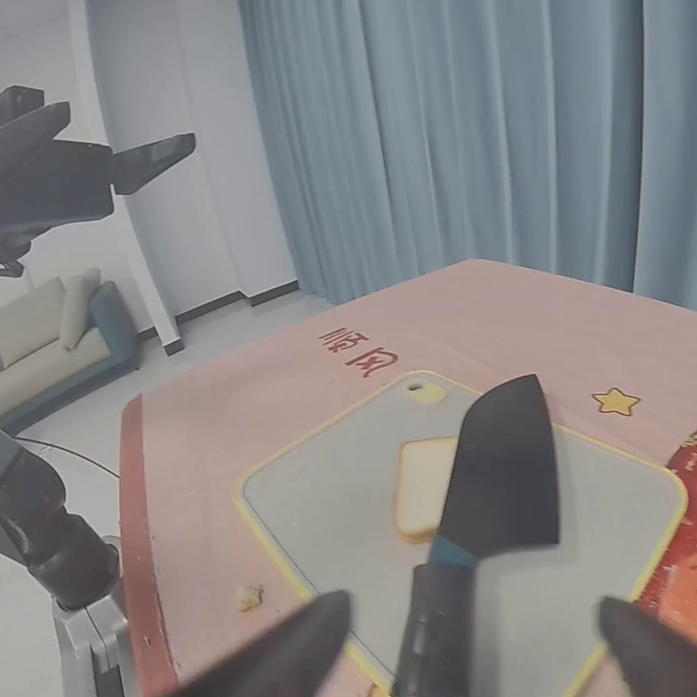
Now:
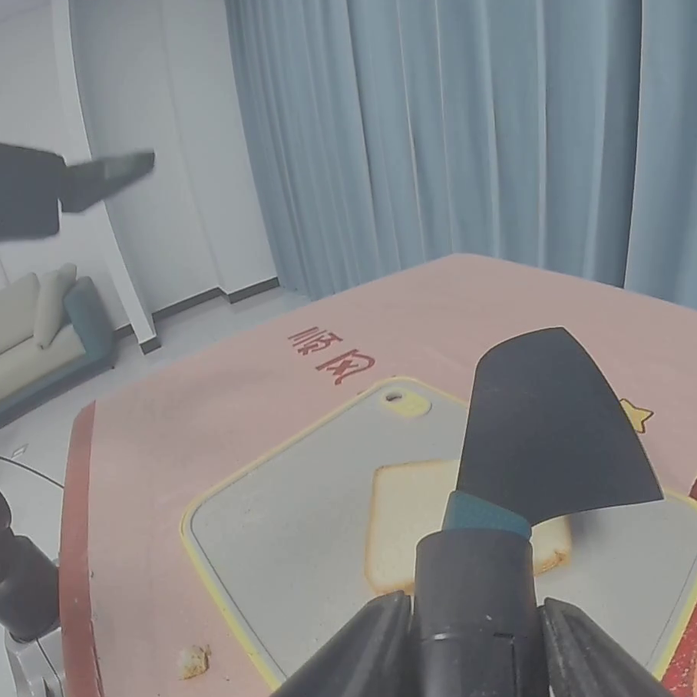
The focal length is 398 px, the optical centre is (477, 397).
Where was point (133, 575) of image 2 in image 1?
[192, 534]
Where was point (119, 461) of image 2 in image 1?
[171, 444]
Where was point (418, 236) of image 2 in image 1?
[435, 241]
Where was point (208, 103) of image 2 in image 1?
[227, 111]
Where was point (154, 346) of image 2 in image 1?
[178, 348]
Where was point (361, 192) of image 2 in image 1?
[379, 198]
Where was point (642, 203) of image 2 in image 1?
[648, 208]
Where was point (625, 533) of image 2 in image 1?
[606, 492]
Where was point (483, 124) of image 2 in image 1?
[496, 133]
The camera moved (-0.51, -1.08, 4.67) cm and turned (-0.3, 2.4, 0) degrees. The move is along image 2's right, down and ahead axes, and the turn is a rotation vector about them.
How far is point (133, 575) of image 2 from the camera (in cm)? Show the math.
Match in image 1: (192, 534)
Lens distortion: too large to triangulate
Depth ≈ 17.6 cm
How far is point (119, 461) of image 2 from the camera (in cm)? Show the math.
Match in image 1: (171, 444)
Lens distortion: too large to triangulate
Depth ≈ 25.9 cm
